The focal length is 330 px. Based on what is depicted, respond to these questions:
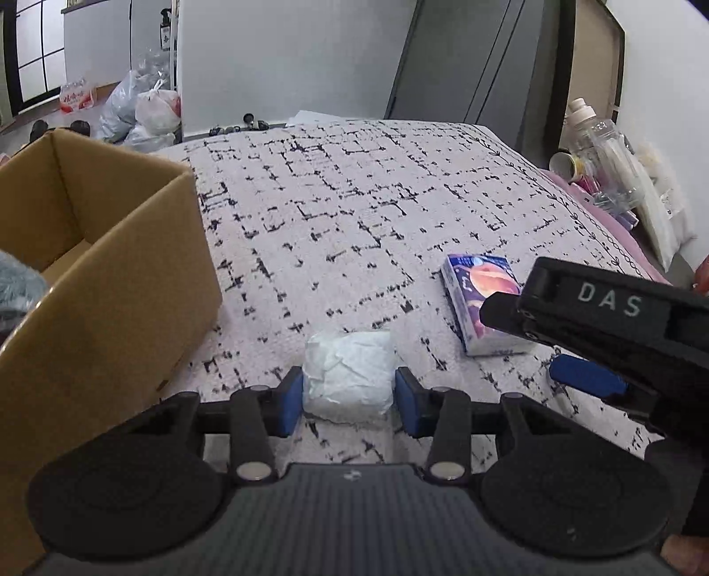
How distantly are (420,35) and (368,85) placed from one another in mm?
330

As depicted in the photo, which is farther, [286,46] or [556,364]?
[286,46]

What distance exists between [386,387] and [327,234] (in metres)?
0.128

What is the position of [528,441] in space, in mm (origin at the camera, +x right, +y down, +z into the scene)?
(42, 35, 64)

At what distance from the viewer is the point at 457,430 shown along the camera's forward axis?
3.00 inches

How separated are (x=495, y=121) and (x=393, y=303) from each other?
102.8 centimetres

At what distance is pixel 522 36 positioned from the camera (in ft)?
2.216

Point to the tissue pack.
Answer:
(477, 301)

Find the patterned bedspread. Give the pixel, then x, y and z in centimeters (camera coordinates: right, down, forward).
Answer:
(355,213), at (0.3, -6.4, 24.9)

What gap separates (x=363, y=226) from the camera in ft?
0.793

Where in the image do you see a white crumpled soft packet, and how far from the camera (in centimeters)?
(348, 377), 13.1 centimeters

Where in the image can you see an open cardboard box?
(89,275)

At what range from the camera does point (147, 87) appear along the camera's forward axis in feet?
2.950

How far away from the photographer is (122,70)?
1.351 meters

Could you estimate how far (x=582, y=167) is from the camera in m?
0.475

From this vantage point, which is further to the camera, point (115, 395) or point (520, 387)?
point (520, 387)

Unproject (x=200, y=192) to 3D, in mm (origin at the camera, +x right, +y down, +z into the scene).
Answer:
(-118, -81, 231)

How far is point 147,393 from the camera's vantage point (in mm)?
119

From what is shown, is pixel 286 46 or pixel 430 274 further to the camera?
pixel 286 46

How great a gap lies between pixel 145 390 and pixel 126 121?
1413mm

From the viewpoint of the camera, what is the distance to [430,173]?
0.998ft
